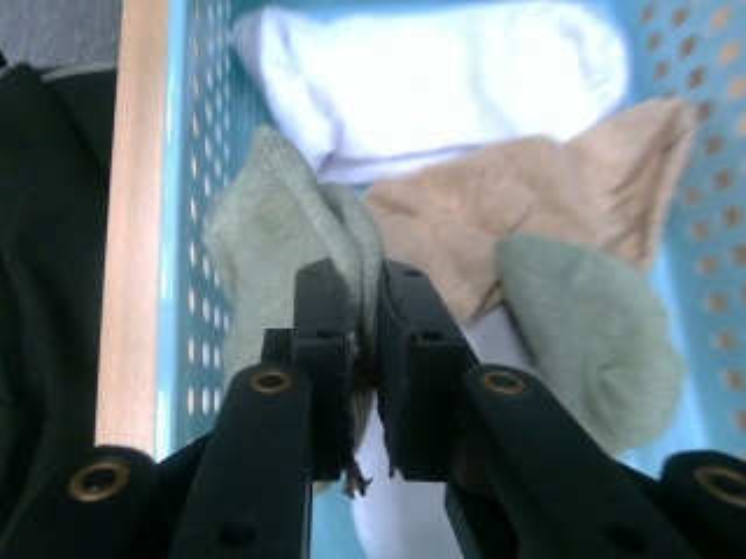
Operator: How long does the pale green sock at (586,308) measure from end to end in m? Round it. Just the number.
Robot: 0.08
